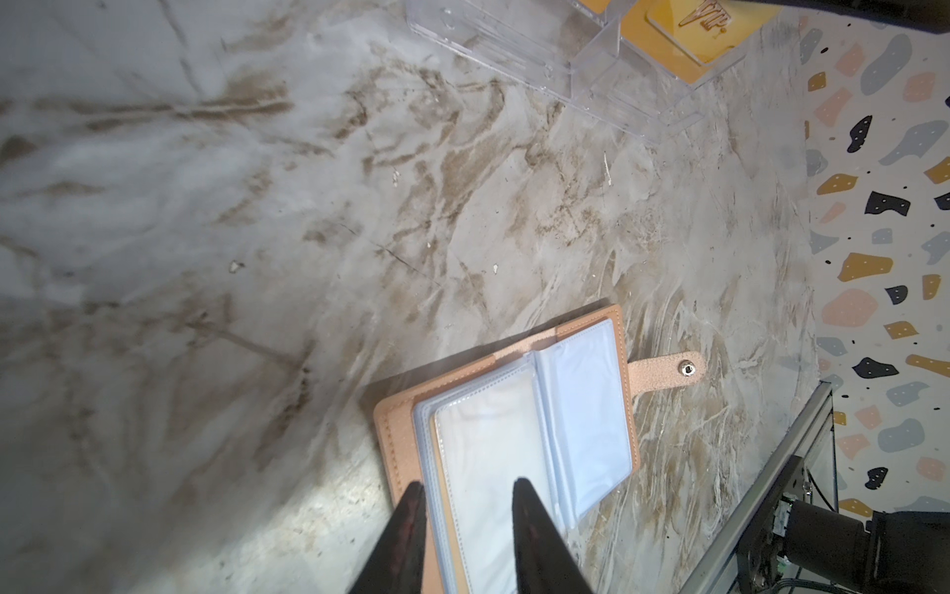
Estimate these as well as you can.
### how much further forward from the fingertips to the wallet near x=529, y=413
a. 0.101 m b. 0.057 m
b

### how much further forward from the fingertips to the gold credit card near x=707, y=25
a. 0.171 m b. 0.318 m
a

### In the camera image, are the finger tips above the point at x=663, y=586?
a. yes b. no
a

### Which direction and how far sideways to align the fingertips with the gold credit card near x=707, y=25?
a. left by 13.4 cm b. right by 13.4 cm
b

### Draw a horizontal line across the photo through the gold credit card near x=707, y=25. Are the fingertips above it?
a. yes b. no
b

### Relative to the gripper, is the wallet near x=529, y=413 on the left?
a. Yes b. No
b

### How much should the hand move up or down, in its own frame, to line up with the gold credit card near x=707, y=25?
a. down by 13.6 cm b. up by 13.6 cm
b

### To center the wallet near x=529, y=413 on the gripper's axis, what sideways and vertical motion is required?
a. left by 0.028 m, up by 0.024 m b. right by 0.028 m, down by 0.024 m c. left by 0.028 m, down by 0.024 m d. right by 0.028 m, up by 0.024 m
b

